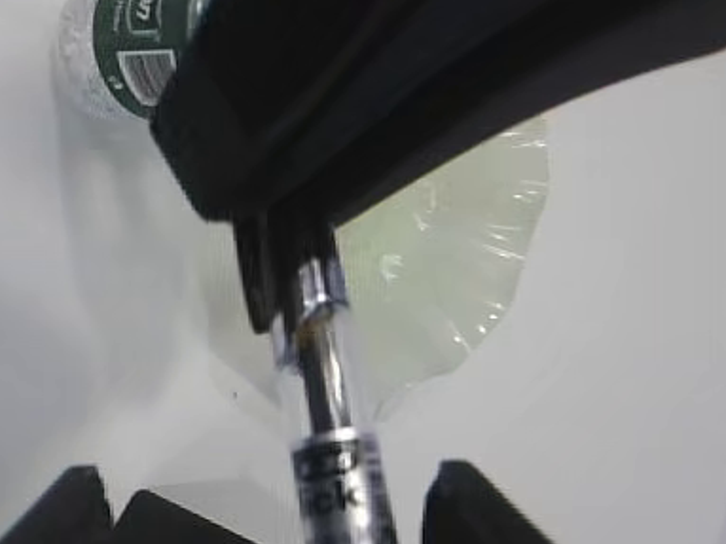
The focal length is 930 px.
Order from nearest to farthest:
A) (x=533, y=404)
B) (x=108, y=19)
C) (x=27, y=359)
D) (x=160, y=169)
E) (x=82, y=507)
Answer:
(x=82, y=507) → (x=108, y=19) → (x=27, y=359) → (x=160, y=169) → (x=533, y=404)

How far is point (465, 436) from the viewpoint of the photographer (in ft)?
2.028

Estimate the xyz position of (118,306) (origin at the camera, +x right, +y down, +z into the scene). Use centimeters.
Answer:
(-10.4, 1.5, 38.9)

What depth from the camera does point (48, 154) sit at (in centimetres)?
35.6

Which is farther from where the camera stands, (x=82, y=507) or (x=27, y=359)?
(x=27, y=359)

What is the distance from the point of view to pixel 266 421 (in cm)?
47.0

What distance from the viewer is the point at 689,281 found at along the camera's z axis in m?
0.870

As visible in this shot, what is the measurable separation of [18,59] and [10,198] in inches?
2.04

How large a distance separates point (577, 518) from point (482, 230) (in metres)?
0.328

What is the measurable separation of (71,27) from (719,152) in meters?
0.693

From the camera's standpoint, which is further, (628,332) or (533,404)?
(628,332)

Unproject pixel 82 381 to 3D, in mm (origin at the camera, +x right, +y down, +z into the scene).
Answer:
(-117, 46, 380)

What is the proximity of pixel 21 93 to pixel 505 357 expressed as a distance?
0.395m

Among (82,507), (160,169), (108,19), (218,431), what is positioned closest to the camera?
(82,507)

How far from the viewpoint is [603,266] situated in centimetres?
74.1

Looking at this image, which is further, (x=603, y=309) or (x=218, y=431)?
(x=603, y=309)

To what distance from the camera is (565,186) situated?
68.0 centimetres

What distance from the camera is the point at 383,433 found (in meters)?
0.550

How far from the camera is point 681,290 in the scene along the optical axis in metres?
0.862

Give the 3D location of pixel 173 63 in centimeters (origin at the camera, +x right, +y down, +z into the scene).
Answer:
(-6.3, -6.9, 30.7)

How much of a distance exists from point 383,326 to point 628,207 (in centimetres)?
34.0

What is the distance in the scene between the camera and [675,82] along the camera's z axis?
0.797m

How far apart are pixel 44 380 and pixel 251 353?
116mm
